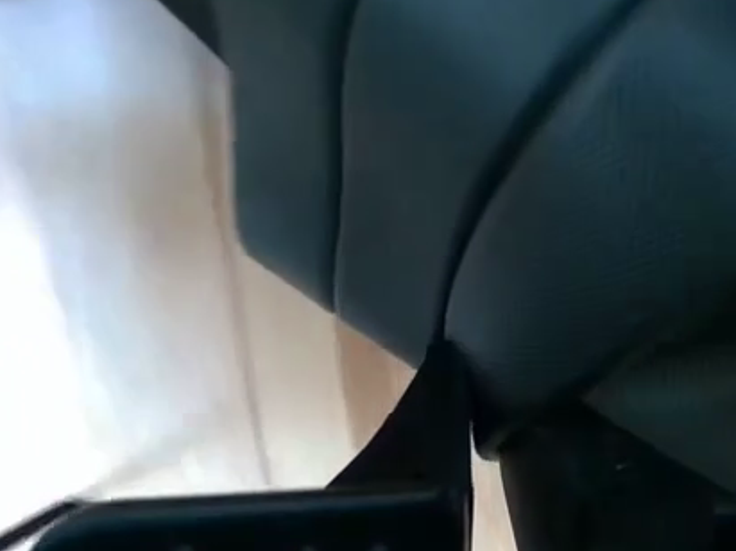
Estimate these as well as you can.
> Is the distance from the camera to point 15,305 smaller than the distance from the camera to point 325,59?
No
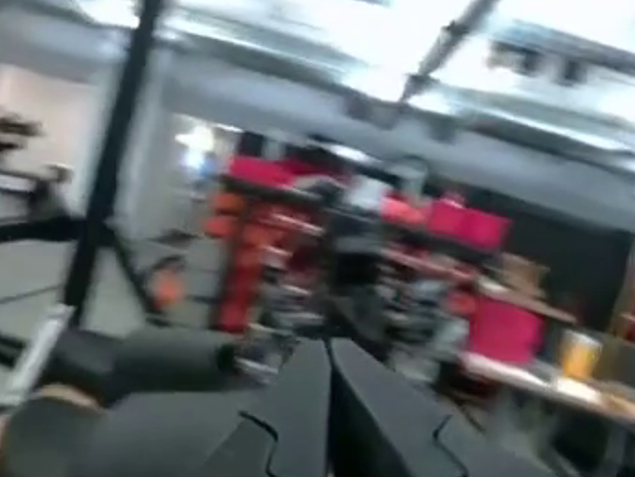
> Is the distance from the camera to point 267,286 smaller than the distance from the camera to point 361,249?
No
